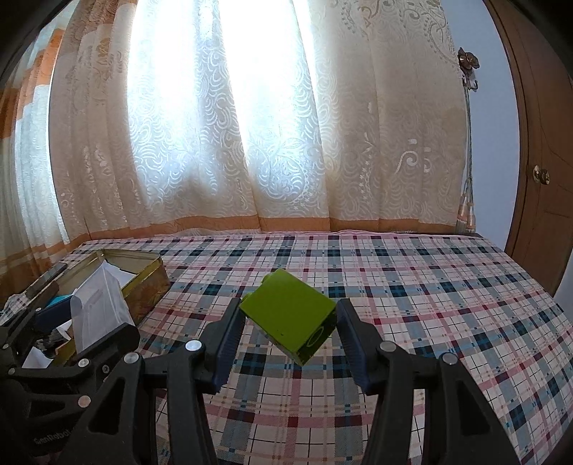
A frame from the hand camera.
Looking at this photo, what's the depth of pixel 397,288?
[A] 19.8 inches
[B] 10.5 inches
B
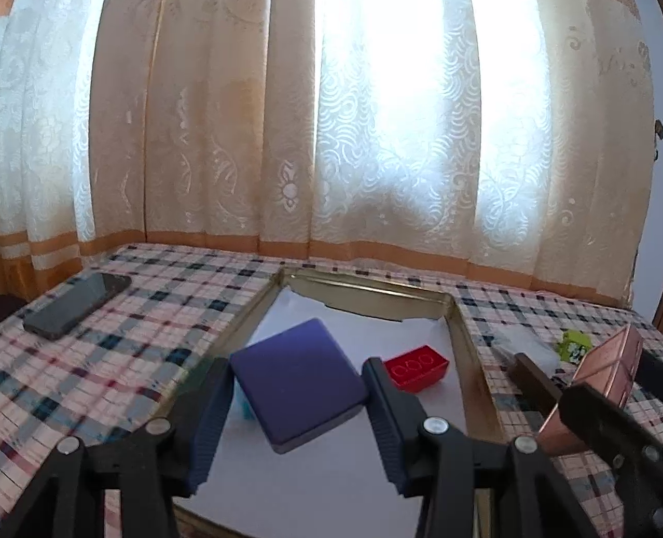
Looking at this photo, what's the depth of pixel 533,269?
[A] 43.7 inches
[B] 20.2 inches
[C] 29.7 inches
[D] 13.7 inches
B
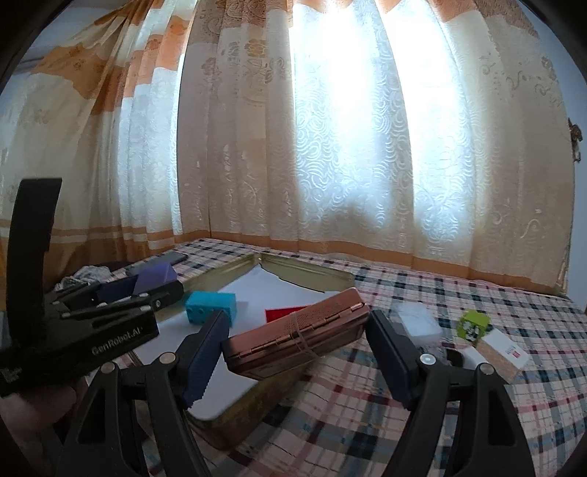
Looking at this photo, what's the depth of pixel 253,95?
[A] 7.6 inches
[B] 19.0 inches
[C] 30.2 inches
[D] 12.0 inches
B
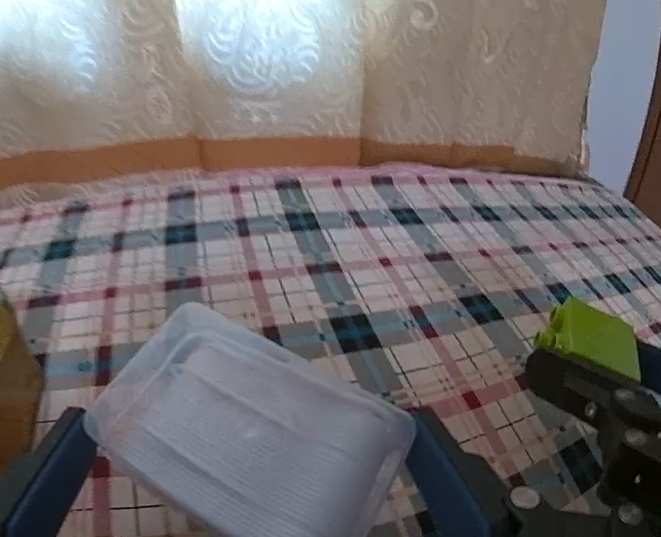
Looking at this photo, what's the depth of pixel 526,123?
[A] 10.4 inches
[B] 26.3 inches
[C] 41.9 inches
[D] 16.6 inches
D
